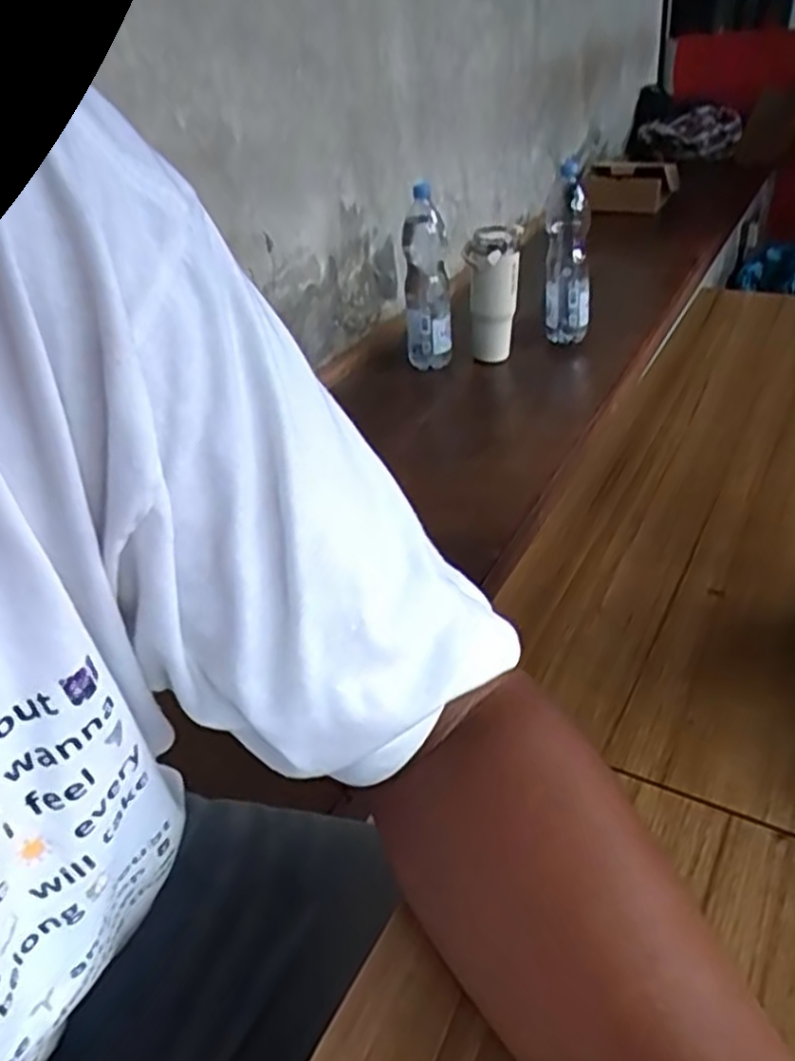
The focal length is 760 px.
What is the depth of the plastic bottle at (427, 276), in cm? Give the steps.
Edges: (422, 180), (430, 370)
Real size ≈ 37.3 cm
Apparent size = √((430 − 422)² + (370 − 180)²) = 190 px
Depth = focal length × real size / apparent size = 760 × 37.3 / 190 = 149.2 cm
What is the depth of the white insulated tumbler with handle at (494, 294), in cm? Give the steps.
Edges: (491, 225), (491, 364)
Real size ≈ 27.7 cm
Apparent size = 364 − 225 = 139 px
Depth = focal length × real size / apparent size = 760 × 27.7 / 139 = 151.5 cm
